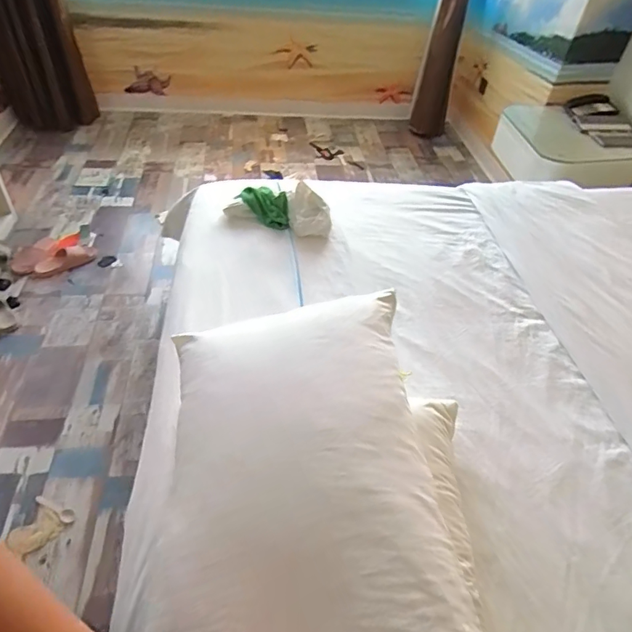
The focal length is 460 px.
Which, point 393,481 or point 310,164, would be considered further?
point 310,164

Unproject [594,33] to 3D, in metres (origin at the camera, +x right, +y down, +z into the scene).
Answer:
(1.115, -1.129, 1.839)

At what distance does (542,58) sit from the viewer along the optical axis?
2.054m

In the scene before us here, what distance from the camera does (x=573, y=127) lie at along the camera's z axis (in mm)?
1886

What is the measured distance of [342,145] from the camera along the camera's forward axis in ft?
8.817

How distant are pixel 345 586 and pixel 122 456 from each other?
1055 millimetres

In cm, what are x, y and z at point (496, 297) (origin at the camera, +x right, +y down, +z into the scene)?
(48.4, -4.9, 123.1)

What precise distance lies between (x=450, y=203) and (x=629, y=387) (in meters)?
0.786

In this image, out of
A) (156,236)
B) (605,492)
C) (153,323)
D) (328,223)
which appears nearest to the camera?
(605,492)

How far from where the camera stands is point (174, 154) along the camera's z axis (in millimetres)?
2521

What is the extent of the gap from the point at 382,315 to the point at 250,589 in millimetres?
459

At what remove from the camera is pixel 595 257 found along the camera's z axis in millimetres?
1286

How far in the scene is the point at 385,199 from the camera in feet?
5.136

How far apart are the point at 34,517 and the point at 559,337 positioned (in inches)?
55.73

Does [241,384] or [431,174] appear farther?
[431,174]

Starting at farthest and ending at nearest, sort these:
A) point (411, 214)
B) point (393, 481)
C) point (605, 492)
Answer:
point (411, 214) → point (605, 492) → point (393, 481)

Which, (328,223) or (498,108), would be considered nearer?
(328,223)

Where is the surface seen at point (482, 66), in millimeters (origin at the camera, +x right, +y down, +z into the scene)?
(899, -1344, 2480)

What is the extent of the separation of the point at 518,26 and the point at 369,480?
2.445 meters

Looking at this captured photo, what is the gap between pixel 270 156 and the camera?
259.7cm

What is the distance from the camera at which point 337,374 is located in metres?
0.644

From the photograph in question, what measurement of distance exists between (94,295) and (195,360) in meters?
1.139

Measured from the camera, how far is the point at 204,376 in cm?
71.4
